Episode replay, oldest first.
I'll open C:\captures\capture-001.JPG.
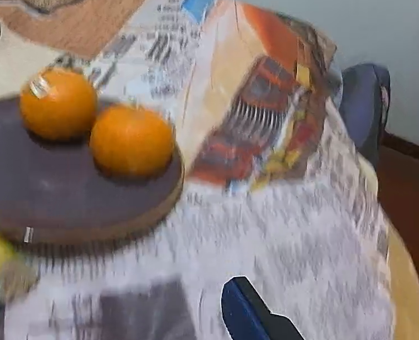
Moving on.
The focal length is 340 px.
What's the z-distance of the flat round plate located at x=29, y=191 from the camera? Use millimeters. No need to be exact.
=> 225
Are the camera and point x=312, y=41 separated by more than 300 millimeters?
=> Yes
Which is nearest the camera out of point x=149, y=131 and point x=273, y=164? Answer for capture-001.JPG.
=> point x=149, y=131
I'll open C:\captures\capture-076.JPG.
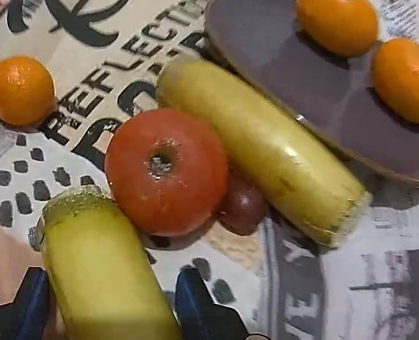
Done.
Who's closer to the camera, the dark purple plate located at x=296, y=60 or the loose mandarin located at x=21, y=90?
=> loose mandarin
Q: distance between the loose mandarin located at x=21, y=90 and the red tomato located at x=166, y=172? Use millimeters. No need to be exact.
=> 89
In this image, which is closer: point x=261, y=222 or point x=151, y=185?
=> point x=151, y=185
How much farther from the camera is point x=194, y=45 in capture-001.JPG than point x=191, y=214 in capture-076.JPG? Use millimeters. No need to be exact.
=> 305
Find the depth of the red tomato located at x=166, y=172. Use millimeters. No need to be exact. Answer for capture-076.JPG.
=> 116
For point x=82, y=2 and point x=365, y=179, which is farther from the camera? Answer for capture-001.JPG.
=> point x=82, y=2
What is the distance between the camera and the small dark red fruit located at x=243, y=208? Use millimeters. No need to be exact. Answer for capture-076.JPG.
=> 145
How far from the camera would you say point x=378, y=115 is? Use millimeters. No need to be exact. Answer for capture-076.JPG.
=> 213
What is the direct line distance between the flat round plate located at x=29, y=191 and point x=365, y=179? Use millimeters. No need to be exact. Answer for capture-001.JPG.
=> 342
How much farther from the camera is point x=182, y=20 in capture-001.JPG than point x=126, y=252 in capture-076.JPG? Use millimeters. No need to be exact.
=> 360
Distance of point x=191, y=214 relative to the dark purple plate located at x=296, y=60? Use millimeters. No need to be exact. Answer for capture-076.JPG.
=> 155
